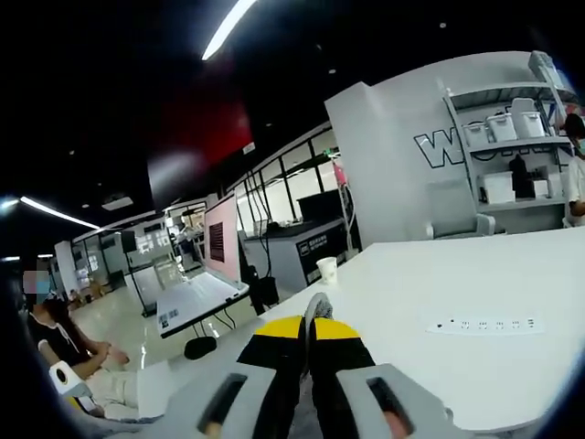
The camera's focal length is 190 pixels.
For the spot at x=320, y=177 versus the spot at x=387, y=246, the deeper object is the spot at x=320, y=177.
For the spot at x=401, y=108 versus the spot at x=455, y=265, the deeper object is the spot at x=401, y=108.
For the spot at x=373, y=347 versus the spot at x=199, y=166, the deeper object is the spot at x=199, y=166.
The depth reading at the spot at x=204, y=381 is 27.2 cm.
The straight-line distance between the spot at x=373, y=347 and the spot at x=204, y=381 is 36.2 cm.
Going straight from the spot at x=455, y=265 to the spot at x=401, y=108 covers 242.3 cm.
